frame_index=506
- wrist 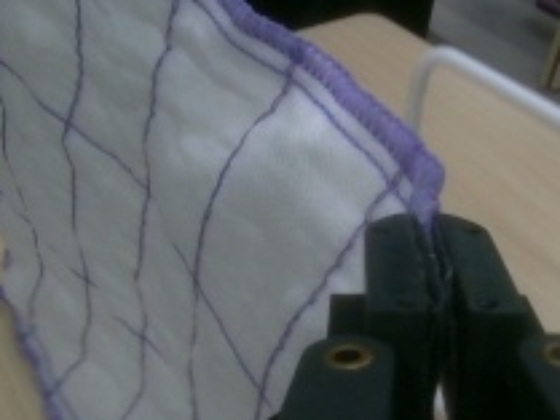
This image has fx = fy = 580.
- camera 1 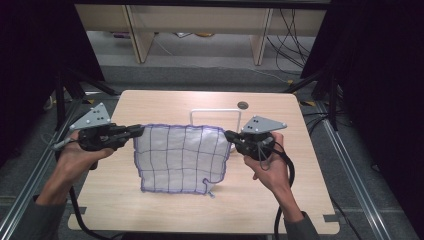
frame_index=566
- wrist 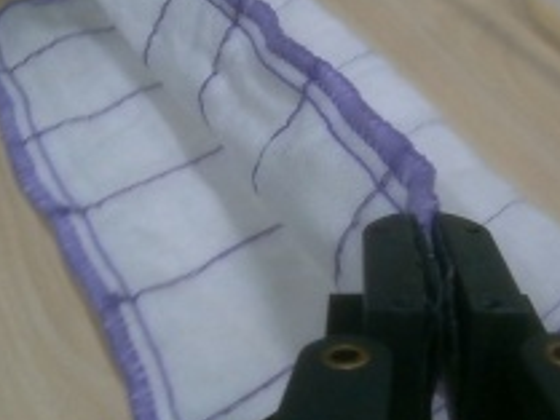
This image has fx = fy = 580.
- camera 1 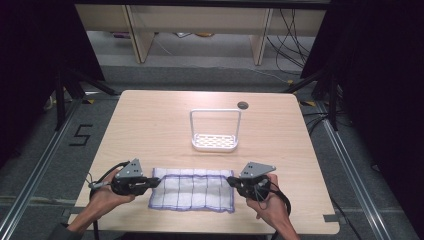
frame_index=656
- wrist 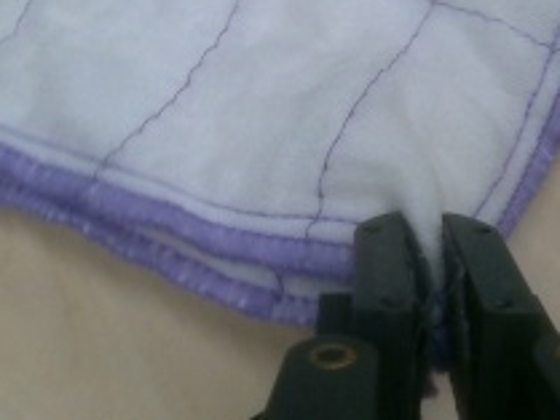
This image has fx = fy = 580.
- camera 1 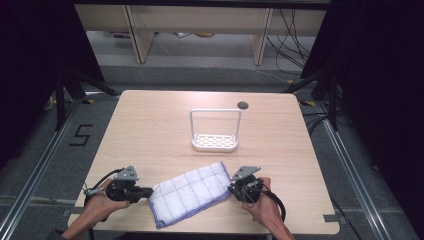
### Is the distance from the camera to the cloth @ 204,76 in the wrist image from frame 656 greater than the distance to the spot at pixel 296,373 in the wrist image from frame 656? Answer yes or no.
Yes

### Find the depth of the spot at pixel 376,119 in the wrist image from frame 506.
11.4 cm

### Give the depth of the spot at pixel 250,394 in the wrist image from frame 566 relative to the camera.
16.9 cm

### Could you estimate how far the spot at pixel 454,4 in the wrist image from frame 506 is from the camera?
215.8 cm

